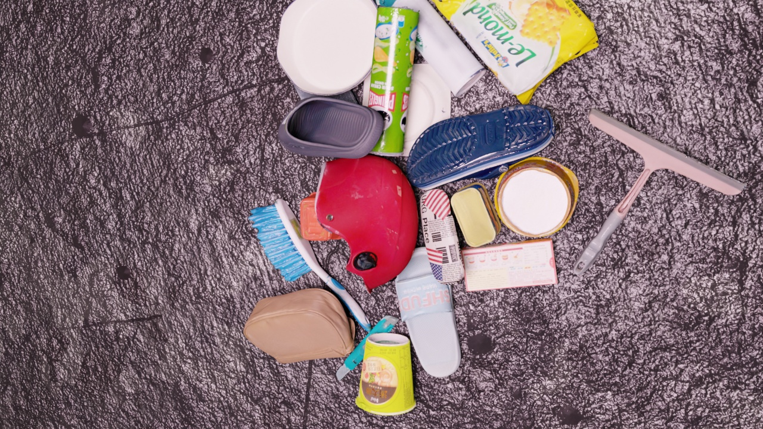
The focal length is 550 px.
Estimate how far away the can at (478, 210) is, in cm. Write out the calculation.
Opposite edges: (463, 186), (487, 244)
Real size parallel to the image plane ≈ 10.6 cm
Size in pixels = sqrt((487 - 463)^2 + (244 - 186)^2) = 63 px
Distance from the camera = focal length * real size / size in pixels = 550 * 10.6 / 63 = 92.5 cm
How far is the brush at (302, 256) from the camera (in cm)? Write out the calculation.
Opposite edges: (276, 199), (368, 331)
Real size parallel to the image plane ≈ 31.0 cm
Size in pixels = sqrt((368 - 276)^2 + (331 - 199)^2) = 161 px
Distance from the camera = focal length * real size / size in pixels = 550 * 31.0 / 161 = 105.9 cm
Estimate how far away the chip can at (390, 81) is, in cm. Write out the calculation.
Opposite edges: (398, 8), (381, 155)
Real size parallel to the image plane ≈ 24.5 cm
Size in pixels = sqrt((398 - 381)^2 + (155 - 8)^2) = 148 px
Distance from the camera = focal length * real size / size in pixels = 550 * 24.5 / 148 = 91.0 cm
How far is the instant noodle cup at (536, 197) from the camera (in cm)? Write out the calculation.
Opposite edges: (493, 196), (578, 196)
Real size parallel to the image plane ≈ 13.8 cm
Size in pixels = 578 - 493 = 85 px
Distance from the camera = focal length * real size / size in pixels = 550 * 13.8 / 85 = 89.3 cm
